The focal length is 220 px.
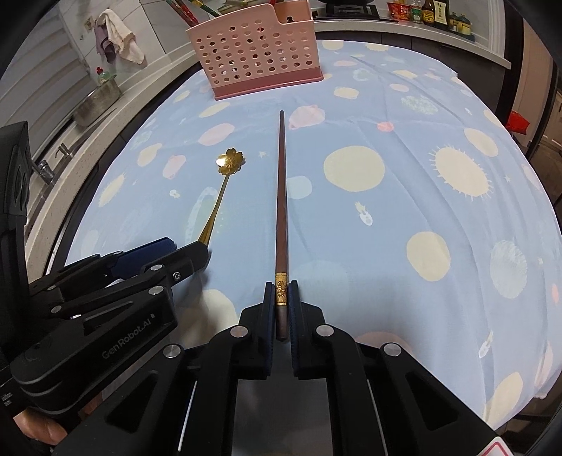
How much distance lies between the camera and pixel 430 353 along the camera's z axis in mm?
89

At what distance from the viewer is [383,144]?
6.79 inches

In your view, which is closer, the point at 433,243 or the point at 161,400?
the point at 161,400

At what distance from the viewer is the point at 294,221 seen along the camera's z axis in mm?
153

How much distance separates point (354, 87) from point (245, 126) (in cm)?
16.3

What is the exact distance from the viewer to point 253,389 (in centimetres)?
10.2

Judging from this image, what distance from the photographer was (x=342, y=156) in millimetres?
174

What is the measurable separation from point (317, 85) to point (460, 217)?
25.8 cm

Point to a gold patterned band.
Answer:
(281, 286)

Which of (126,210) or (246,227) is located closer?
(246,227)

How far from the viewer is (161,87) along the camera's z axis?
0.442m

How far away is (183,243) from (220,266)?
4.5cm

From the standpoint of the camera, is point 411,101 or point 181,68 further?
point 181,68

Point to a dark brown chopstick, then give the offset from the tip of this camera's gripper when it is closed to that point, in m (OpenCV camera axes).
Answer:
[281,196], offset (-0.002, -0.067, 0.034)

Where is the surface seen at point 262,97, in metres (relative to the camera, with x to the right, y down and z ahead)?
(-0.029, -0.199, 0.267)

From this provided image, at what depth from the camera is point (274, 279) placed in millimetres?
134

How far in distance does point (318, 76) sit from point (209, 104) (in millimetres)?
184

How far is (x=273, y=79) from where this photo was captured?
27.1 centimetres

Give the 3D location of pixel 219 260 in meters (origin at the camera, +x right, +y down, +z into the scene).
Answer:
(-0.044, 0.017, 0.149)
